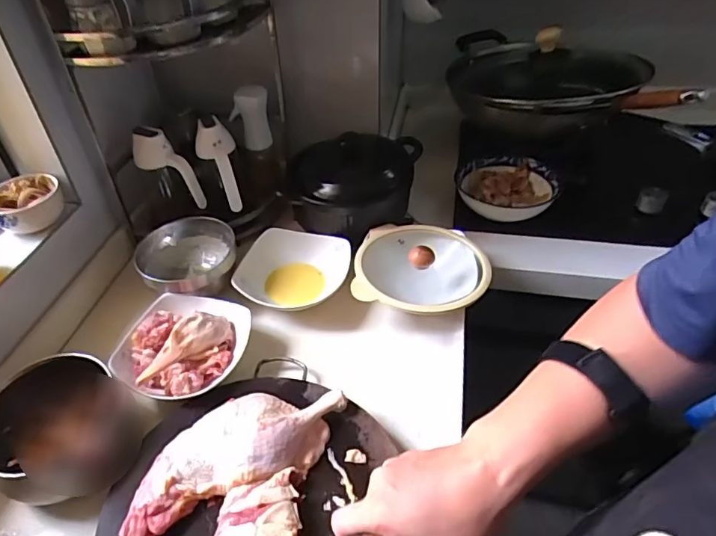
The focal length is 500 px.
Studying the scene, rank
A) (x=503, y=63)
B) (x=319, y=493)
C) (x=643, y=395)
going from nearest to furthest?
1. (x=643, y=395)
2. (x=319, y=493)
3. (x=503, y=63)

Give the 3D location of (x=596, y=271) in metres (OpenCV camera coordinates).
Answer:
(0.364, 0.005, 0.819)

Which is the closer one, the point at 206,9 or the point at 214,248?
the point at 206,9

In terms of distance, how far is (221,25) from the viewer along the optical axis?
2.270 ft

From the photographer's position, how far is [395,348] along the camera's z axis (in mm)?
729

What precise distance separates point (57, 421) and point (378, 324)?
0.438m

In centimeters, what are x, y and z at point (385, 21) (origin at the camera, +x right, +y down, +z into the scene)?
(6.6, -62.3, 126.3)

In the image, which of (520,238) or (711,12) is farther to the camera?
(711,12)

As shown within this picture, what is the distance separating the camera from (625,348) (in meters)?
0.374

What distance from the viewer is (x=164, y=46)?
665mm

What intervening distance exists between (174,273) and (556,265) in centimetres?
60.8

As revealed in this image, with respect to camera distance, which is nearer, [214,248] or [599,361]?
[599,361]

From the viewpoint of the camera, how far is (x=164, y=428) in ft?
1.916

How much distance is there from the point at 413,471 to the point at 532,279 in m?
0.525

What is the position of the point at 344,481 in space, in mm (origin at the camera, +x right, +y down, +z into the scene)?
(-16, 226, 532)

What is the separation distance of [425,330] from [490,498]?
0.376 m

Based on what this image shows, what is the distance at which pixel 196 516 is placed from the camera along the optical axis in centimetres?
50.0

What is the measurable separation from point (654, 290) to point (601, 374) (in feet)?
0.231

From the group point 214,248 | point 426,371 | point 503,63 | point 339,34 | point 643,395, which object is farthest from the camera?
point 339,34

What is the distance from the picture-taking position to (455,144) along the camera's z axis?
1338mm

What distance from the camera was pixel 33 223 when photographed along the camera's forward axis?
664 mm

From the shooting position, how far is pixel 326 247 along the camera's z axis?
81.9 centimetres

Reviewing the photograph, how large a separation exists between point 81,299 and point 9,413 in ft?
0.861
